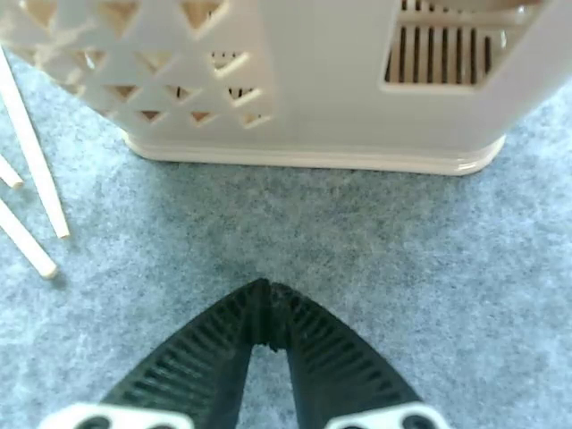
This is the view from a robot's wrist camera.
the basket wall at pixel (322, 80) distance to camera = 3.6 inches
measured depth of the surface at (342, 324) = 4.2 inches
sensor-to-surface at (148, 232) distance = 6.0 inches
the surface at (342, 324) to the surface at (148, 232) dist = 3.3 inches
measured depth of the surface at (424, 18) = 5.8 inches
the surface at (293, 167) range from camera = 5.9 inches
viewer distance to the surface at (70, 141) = 6.4 inches
